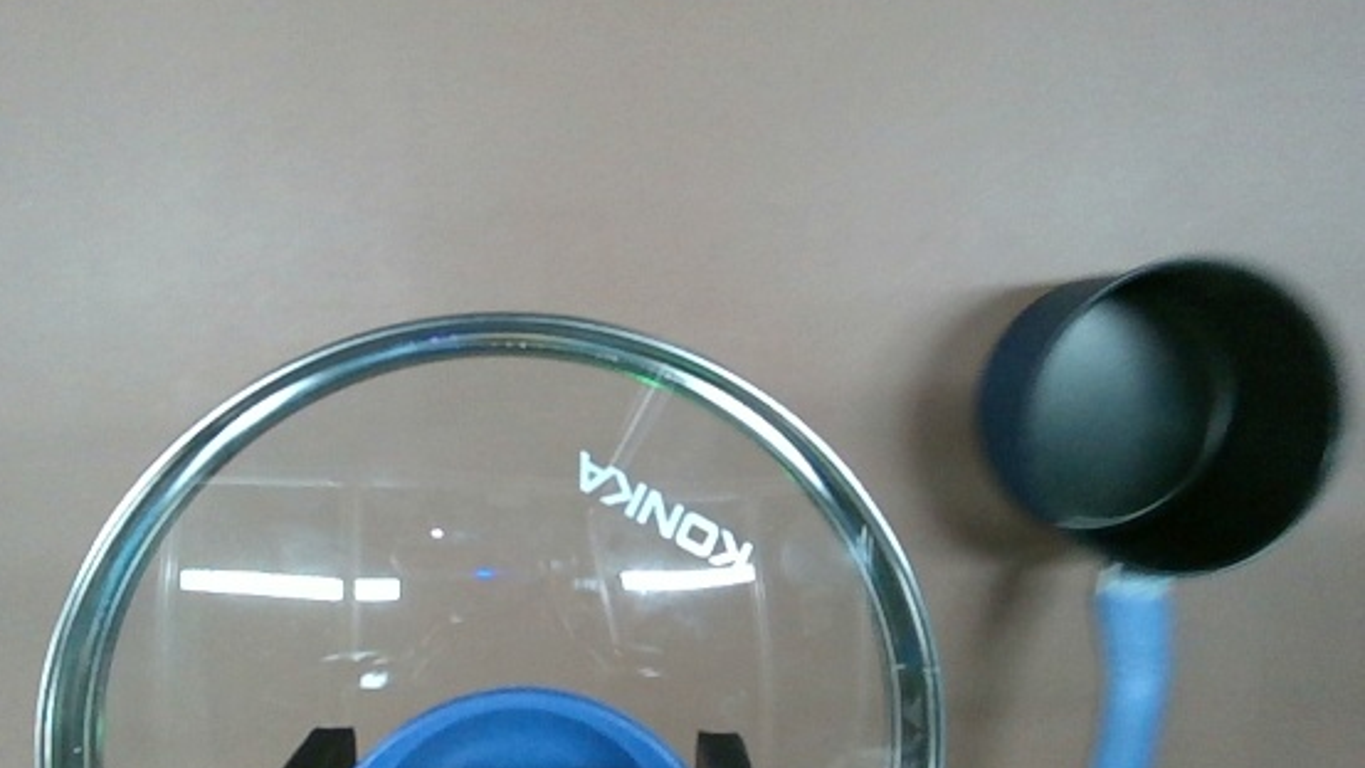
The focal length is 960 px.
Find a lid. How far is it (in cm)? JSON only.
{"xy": [440, 509], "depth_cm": 19.9}
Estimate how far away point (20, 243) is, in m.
0.56
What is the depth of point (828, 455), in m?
0.19
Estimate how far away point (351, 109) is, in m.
0.55
